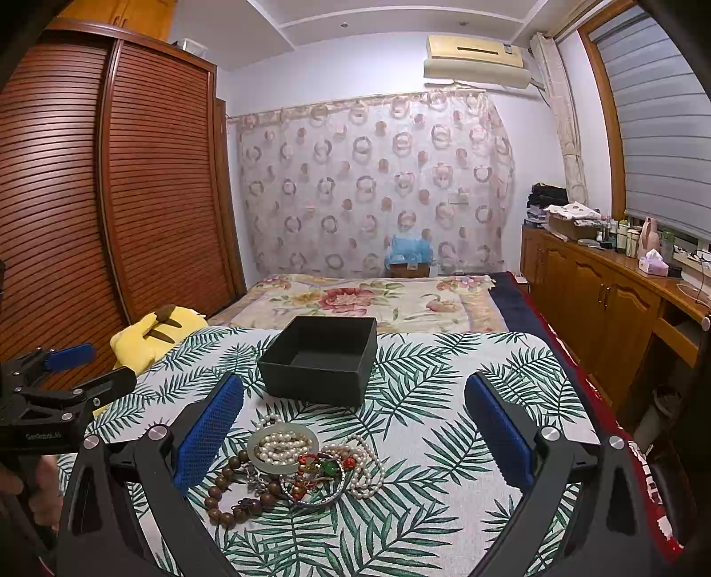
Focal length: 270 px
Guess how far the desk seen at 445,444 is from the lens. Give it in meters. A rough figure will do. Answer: 0.24 m.
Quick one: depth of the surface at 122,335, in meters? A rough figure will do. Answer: 0.55 m.
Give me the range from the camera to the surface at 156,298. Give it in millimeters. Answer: 896 mm.
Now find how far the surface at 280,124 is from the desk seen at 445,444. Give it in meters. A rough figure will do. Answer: 2.45 m.
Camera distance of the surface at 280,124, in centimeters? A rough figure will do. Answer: 192 cm.
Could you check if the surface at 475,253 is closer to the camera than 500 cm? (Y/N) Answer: Y.
